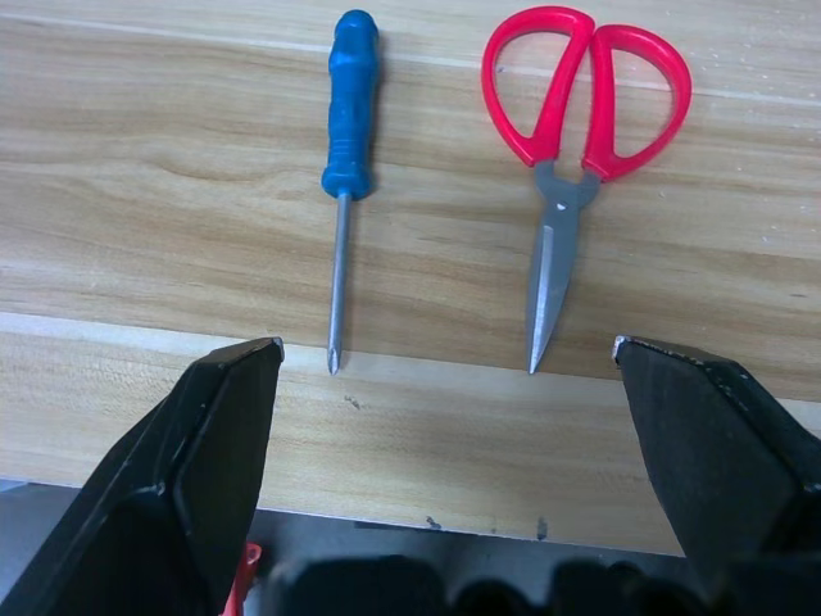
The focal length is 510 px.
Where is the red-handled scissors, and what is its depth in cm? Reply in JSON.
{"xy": [566, 198], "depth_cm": 19.4}
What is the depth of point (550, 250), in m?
0.187
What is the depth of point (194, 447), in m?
0.064
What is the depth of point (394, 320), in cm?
18.4
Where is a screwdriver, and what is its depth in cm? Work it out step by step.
Location: (352, 63)
Endpoints: (324, 191), (368, 193)
Apparent size = sqrt((368 - 324)^2 + (193 - 191)^2) = 44 px
Actual size ≈ 1.7 cm
Distance from the camera = focal length * actual size / apparent size = 510 * 1.7 / 44 = 19.7 cm
